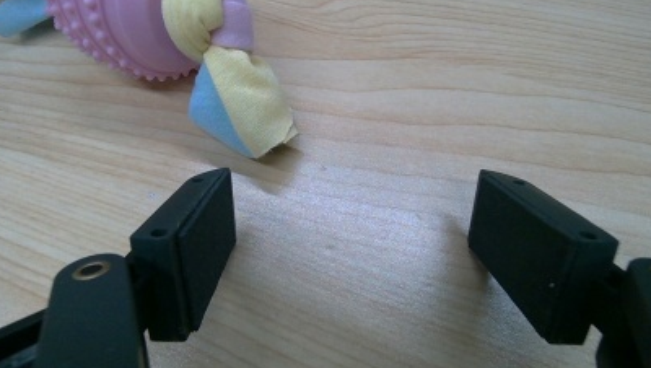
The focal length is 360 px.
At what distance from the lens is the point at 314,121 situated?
12.4 centimetres

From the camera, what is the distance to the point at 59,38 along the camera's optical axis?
14.3 centimetres

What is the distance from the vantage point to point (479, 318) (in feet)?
0.304

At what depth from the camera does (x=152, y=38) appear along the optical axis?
0.098m

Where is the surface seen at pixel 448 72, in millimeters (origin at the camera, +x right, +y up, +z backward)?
(47, 43, -135)

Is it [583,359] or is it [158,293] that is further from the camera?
[583,359]

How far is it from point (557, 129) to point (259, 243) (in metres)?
0.107

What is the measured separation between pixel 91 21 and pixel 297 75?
6.6 cm

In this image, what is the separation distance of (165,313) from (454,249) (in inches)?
3.00

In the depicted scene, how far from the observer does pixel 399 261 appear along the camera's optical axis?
0.328 feet

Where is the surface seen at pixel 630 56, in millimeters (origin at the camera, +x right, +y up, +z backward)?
(120, 50, -139)

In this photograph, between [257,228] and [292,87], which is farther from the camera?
[292,87]

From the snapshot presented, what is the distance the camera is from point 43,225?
4.15 inches

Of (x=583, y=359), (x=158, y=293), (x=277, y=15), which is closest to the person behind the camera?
(x=158, y=293)

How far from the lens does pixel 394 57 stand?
0.454 ft

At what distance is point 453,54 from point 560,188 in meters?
0.064

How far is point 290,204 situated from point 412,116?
0.054m

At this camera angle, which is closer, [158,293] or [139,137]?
[158,293]

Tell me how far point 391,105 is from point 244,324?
86mm

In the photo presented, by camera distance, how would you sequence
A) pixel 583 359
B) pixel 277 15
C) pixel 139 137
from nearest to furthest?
pixel 583 359
pixel 139 137
pixel 277 15

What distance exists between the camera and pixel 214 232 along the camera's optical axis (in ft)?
0.252

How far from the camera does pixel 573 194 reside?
11.0 cm

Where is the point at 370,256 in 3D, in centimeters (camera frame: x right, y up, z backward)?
(1.3, -2.1, -10.1)
